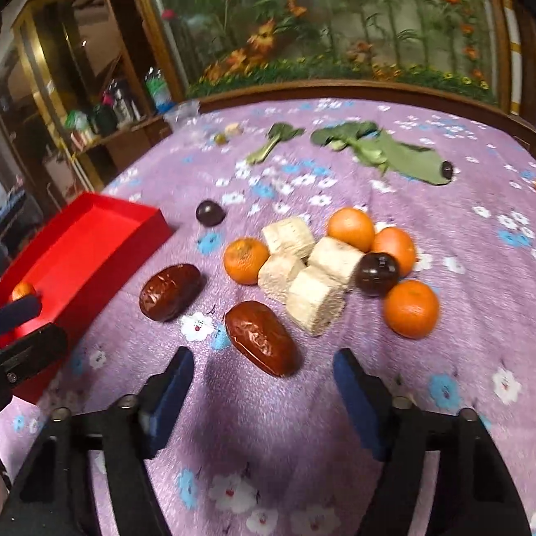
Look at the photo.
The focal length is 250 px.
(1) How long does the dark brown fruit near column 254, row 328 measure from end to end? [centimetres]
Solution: 4.9 centimeters
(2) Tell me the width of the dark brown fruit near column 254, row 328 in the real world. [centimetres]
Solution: 2.6 centimeters
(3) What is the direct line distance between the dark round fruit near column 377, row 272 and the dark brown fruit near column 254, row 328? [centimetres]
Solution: 7.5 centimeters
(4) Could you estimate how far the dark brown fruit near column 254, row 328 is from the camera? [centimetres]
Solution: 13.2 centimeters
